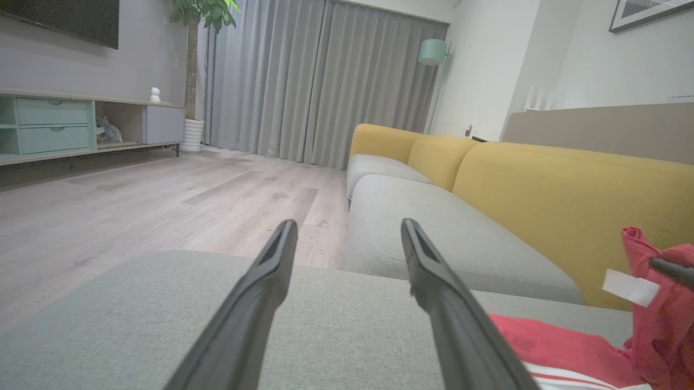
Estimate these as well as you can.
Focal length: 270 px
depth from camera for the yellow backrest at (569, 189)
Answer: around 0.8 meters
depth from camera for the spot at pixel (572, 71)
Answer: around 1.5 meters
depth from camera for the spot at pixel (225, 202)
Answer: around 1.7 meters
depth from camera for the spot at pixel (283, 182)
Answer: around 2.4 meters
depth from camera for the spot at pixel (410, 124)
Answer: around 3.5 meters
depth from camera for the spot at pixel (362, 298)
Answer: around 0.4 meters
